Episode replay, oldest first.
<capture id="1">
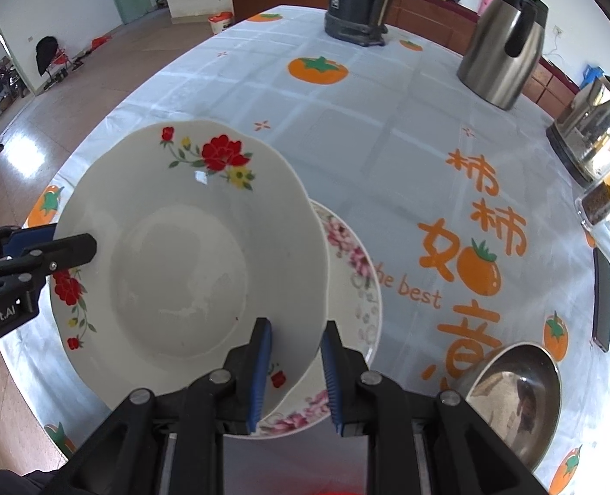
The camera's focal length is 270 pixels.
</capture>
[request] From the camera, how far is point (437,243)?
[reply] About 224 mm.
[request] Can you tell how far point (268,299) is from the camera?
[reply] It's roughly 130 mm from the lens.
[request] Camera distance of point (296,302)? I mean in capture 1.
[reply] About 119 mm from the camera.
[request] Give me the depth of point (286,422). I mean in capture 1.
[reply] 135 mm or so.
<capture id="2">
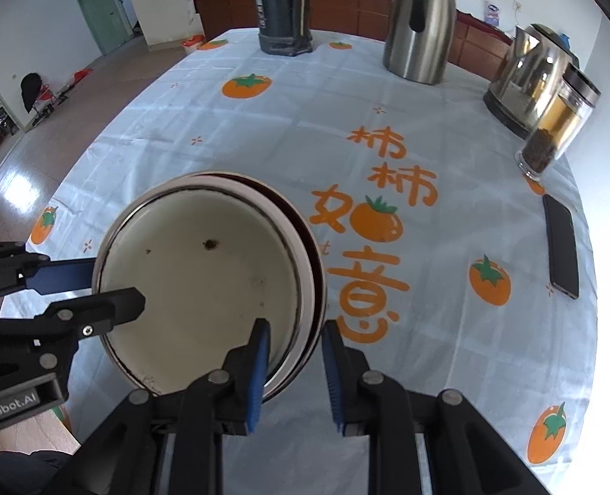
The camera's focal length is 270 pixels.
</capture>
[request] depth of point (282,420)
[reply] 192 mm, roughly.
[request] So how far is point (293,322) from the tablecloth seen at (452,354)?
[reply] About 192 mm apart.
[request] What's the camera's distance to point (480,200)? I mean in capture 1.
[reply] 248 mm or so.
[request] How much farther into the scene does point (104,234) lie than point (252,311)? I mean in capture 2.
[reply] 131 mm, approximately.
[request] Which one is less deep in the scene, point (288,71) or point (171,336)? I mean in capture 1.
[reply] Point (171,336) is the nearer one.
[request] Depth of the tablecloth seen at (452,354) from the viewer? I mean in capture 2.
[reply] Its depth is about 211 mm.
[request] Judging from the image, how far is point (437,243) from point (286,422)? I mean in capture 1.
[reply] Somewhere around 194 mm.
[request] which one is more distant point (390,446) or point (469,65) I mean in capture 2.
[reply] Point (469,65) is the farther one.
